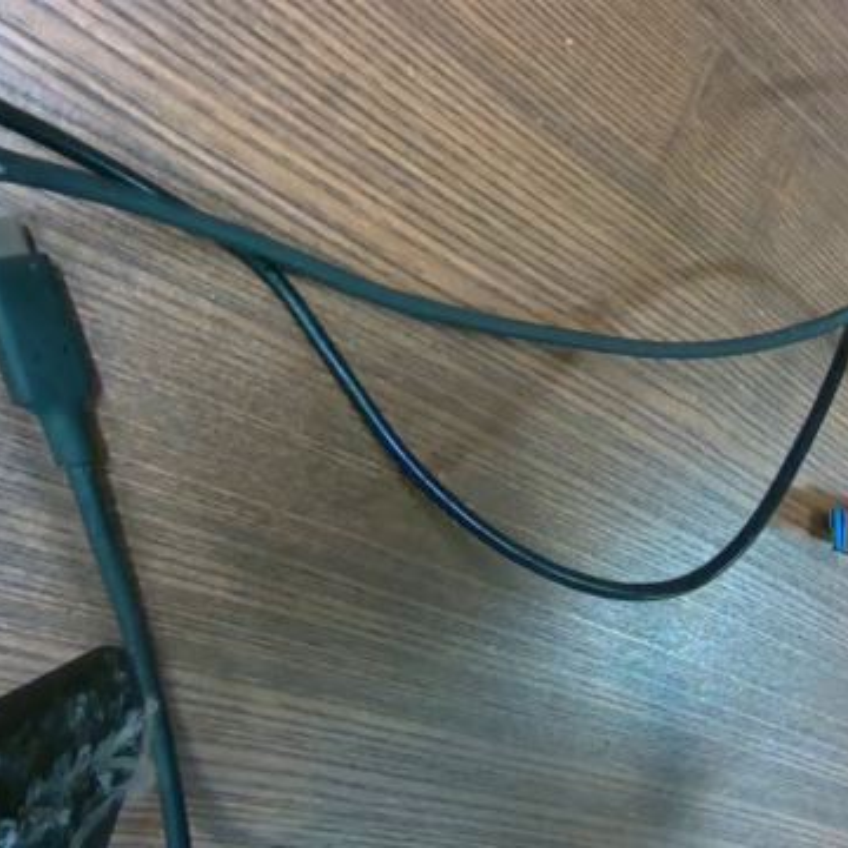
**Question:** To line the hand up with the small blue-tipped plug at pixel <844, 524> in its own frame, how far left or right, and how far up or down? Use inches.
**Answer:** Right by 4 in, down by 2 in.

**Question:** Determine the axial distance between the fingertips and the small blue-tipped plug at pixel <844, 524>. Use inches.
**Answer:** About 5 in.

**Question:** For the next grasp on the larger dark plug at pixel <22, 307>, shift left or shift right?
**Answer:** Left!

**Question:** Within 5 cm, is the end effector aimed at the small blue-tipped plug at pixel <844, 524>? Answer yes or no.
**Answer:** no

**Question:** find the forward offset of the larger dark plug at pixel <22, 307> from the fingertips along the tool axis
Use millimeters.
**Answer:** Approximately 46 mm.

